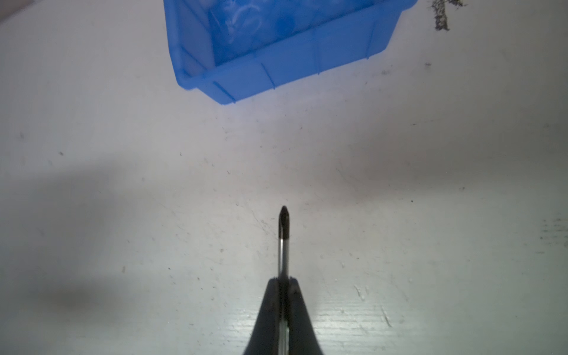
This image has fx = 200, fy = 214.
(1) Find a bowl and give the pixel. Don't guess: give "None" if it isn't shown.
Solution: None
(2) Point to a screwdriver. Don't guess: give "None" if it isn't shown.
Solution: (283, 245)
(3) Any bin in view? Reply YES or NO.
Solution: YES.
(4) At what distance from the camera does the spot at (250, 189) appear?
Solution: 8.4 inches.
